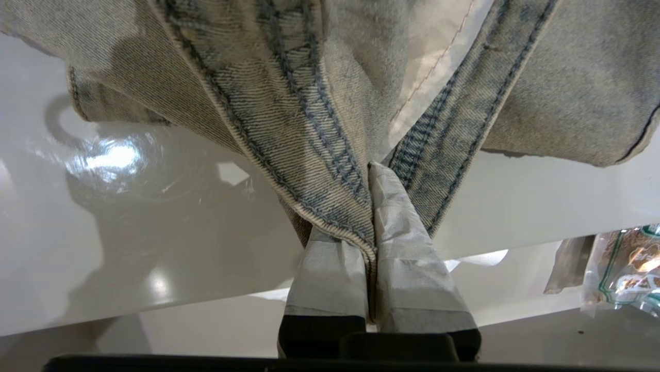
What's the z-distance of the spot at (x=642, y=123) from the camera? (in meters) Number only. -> 0.155
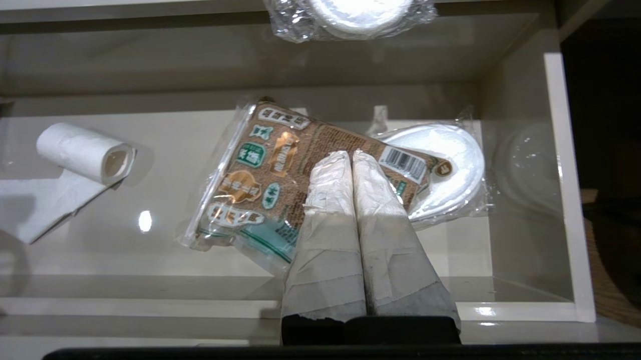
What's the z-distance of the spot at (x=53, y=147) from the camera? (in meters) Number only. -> 0.407
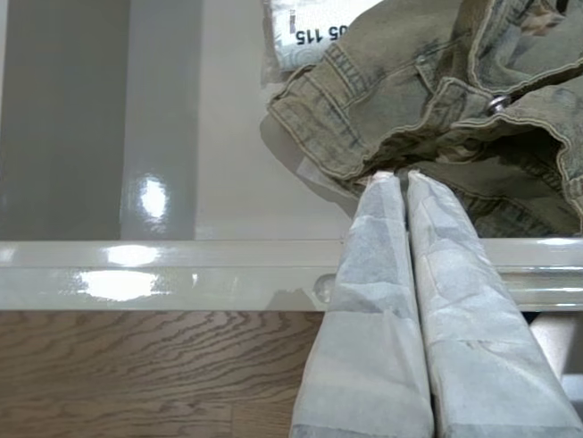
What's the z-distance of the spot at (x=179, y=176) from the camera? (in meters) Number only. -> 0.497
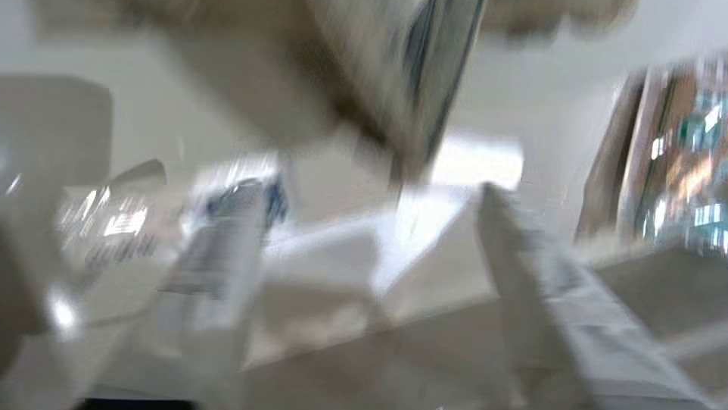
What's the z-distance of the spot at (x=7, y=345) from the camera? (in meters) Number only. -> 0.394
